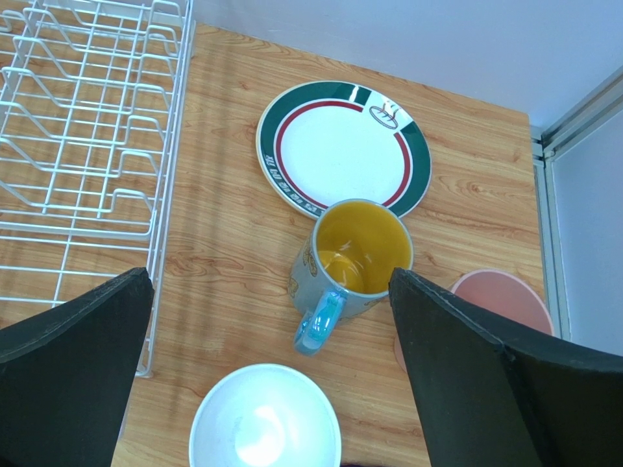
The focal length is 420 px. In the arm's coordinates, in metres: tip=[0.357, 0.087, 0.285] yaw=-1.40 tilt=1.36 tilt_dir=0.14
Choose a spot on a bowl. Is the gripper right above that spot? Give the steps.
Bowl: pixel (265, 425)
Going straight down, the gripper lands at: (232, 373)
Offset right in the image ≈ 0.034 m
Offset up in the image ≈ -0.036 m
Image right, in the arm's axes = (cos(yaw), sin(yaw)) = (cos(-1.40), sin(-1.40)) = (0.170, -0.985)
Image up, in the arm's axes = (-sin(yaw), cos(yaw)) = (0.985, 0.170)
Move = offset right × image right + offset up × image up = 0.034 × (0.170, -0.985) + (-0.036) × (0.985, 0.170) = (-0.030, -0.040) m
Goal = tip + move = (0.357, 0.087) + (-0.030, -0.040) = (0.327, 0.047) m
Distance to move = √((-0.030)² + (-0.040)²) = 0.050 m
Lined up (within 0.02 m)? 0.050 ≥ 0.02, so no
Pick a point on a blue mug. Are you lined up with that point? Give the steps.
Blue mug: pixel (357, 244)
Going straight down, the gripper lands at: (232, 373)
Offset right in the image ≈ 0.119 m
Offset up in the image ≈ 0.126 m
Image right, in the arm's axes = (cos(yaw), sin(yaw)) = (cos(-1.40), sin(-1.40)) = (0.170, -0.985)
Image up, in the arm's axes = (-sin(yaw), cos(yaw)) = (0.985, 0.170)
Move = offset right × image right + offset up × image up = 0.119 × (0.170, -0.985) + 0.126 × (0.985, 0.170) = (0.144, -0.096) m
Goal = tip + move = (0.357, 0.087) + (0.144, -0.096) = (0.501, -0.009) m
Distance to move = √(0.144² + (-0.096)²) = 0.173 m
Lined up (within 0.02 m)? 0.173 ≥ 0.02, so no
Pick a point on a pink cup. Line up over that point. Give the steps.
Pink cup: pixel (487, 287)
Going straight down, the gripper lands at: (232, 373)
Offset right in the image ≈ 0.205 m
Offset up in the image ≈ 0.064 m
Image right, in the arm's axes = (cos(yaw), sin(yaw)) = (cos(-1.40), sin(-1.40)) = (0.170, -0.985)
Image up, in the arm's axes = (-sin(yaw), cos(yaw)) = (0.985, 0.170)
Move = offset right × image right + offset up × image up = 0.205 × (0.170, -0.985) + 0.064 × (0.985, 0.170) = (0.098, -0.191) m
Goal = tip + move = (0.357, 0.087) + (0.098, -0.191) = (0.455, -0.104) m
Distance to move = √(0.098² + (-0.191)²) = 0.215 m
Already lined up (within 0.02 m)? 0.215 ≥ 0.02, so no
